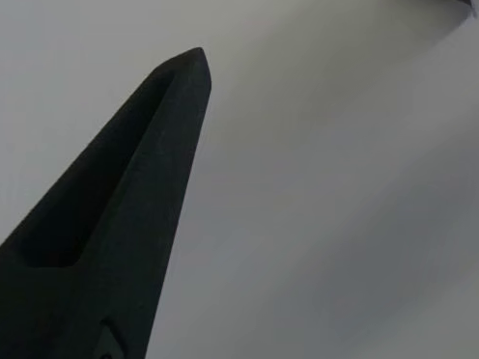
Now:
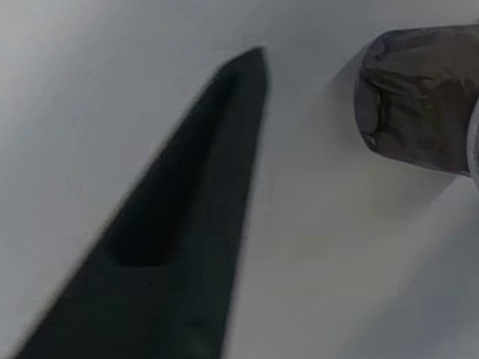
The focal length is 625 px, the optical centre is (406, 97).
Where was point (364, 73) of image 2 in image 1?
out of view
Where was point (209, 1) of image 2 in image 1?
out of view
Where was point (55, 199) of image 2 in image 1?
out of view
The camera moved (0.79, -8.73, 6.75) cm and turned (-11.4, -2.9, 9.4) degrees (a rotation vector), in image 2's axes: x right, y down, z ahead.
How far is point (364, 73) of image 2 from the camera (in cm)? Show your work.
In image 1: out of view, so can't triangulate
Depth ~ 11.8 cm
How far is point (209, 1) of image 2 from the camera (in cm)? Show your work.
In image 1: out of view, so can't triangulate
Depth ~ 12.1 cm
